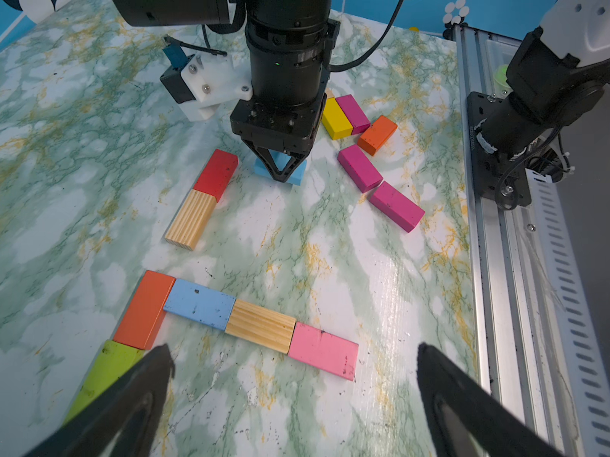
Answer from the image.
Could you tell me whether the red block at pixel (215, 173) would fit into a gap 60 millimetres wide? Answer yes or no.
yes
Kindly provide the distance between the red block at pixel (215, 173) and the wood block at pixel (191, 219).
61 millimetres
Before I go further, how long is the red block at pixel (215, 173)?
57 millimetres
